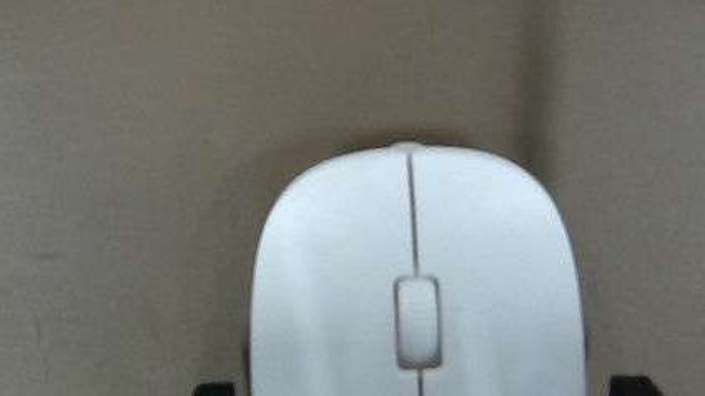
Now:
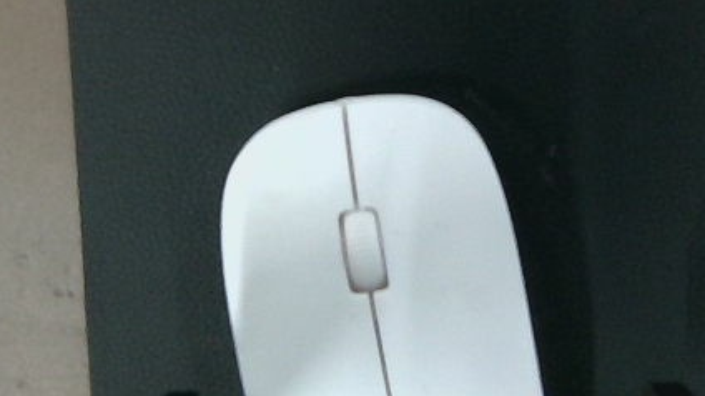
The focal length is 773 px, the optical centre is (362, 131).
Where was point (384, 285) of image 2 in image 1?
moved
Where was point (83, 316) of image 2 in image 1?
out of view
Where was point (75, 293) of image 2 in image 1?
out of view
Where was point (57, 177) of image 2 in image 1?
out of view
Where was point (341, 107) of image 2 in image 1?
moved
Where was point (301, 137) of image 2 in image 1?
moved
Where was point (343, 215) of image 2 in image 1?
moved
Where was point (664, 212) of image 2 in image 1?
out of view
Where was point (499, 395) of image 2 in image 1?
out of view
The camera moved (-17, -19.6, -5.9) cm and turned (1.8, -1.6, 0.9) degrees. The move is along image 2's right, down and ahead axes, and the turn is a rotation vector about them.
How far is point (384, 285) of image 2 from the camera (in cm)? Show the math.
Match in image 1: it moved, so can't triangulate
Depth by eye ≈ 14.7 cm
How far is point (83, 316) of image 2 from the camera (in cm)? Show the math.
Match in image 1: out of view, so can't triangulate
Depth by eye ≈ 17.4 cm
